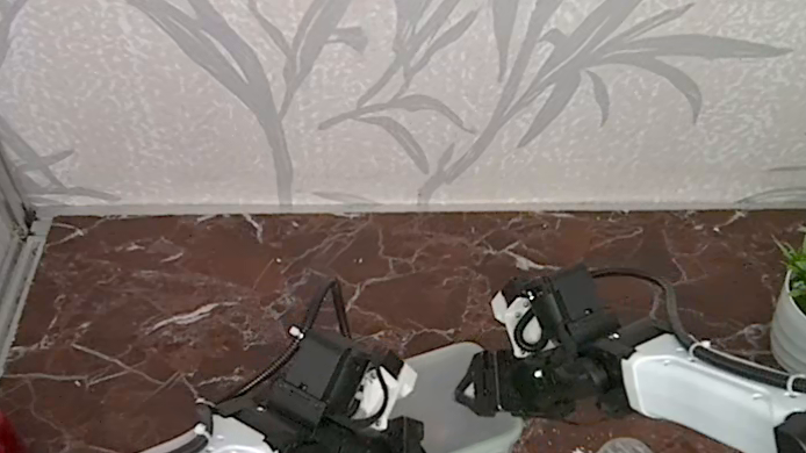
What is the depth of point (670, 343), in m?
0.70
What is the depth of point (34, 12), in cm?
102.1
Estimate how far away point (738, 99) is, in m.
1.14
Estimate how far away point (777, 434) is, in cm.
53.6
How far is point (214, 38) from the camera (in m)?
1.05
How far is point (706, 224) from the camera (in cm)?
122.0
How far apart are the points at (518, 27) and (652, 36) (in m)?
0.17
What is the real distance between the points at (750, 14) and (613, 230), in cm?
32.8
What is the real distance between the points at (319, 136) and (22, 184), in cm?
43.6
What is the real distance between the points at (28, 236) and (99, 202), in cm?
11.0
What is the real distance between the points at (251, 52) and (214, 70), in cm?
5.6
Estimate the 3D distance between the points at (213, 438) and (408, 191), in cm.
69.3
